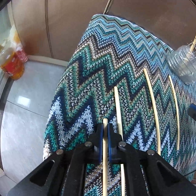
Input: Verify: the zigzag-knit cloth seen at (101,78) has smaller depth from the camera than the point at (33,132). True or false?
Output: true
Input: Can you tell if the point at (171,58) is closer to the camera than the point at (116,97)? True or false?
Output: false
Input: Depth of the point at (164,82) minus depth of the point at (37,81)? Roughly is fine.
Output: -392 millimetres
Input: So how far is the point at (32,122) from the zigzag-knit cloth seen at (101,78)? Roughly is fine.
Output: 606 millimetres
